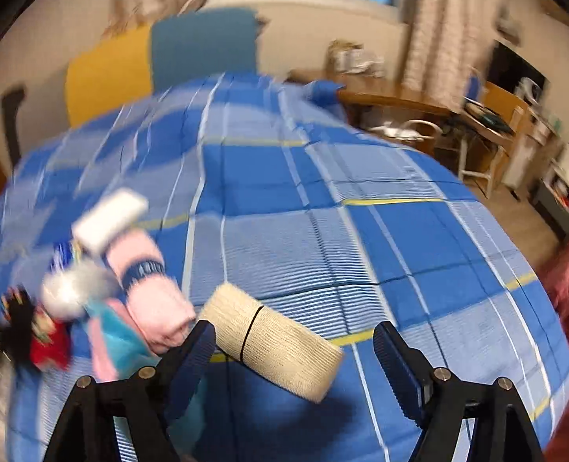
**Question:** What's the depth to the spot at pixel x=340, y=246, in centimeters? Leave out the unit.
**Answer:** 23.2

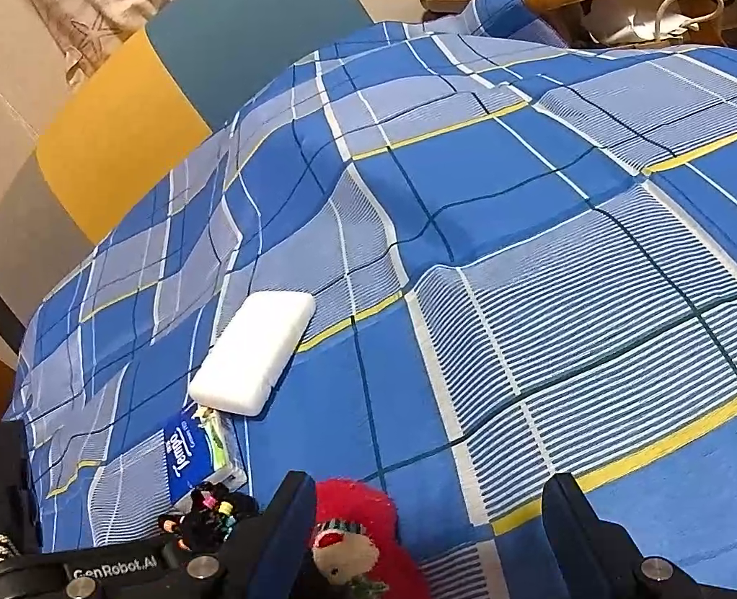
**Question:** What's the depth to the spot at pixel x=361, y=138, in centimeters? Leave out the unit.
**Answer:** 38.8

